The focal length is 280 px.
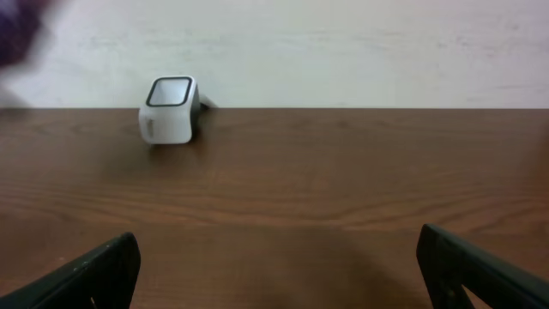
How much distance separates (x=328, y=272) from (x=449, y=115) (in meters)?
0.449

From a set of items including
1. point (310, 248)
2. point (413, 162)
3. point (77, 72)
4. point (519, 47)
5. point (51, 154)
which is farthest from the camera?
point (77, 72)

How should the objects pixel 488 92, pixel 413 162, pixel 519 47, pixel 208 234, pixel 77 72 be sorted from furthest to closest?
pixel 77 72 → pixel 488 92 → pixel 519 47 → pixel 413 162 → pixel 208 234

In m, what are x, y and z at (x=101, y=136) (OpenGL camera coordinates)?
(-0.321, 0.032, -0.520)

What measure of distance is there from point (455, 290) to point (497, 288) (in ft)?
0.067

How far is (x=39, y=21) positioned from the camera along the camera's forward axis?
0.547 metres

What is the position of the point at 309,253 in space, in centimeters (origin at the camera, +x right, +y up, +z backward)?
(3.8, -10.2, -28.4)

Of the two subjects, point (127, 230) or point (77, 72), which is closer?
point (127, 230)

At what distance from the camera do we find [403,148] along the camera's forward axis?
446mm

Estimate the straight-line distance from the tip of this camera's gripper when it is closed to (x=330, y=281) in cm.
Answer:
19.0

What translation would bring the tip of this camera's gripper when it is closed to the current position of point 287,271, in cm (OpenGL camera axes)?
(1.5, -7.9, -17.2)

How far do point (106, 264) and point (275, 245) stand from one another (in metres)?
0.232

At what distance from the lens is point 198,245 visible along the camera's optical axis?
0.977ft

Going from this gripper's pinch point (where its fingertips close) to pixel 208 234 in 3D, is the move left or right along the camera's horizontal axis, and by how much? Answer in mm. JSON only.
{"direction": "left", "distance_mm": 71}

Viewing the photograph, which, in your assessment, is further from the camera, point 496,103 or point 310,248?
point 496,103

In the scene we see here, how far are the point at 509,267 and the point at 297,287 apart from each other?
0.212 metres

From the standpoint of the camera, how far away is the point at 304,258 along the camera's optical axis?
0.913ft

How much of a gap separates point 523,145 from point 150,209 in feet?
1.869

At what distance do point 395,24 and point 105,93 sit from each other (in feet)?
2.014

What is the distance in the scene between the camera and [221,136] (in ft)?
1.654

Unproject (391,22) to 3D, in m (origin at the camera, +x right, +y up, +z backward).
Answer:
(0.216, 0.236, -0.499)

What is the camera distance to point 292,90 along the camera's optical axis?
581 mm

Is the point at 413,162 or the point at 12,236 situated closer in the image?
the point at 12,236

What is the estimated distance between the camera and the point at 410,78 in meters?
0.548

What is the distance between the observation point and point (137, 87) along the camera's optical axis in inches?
23.84

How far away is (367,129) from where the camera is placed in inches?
19.95

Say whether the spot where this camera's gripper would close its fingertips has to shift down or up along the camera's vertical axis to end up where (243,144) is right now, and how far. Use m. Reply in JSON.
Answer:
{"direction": "up", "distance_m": 0.050}
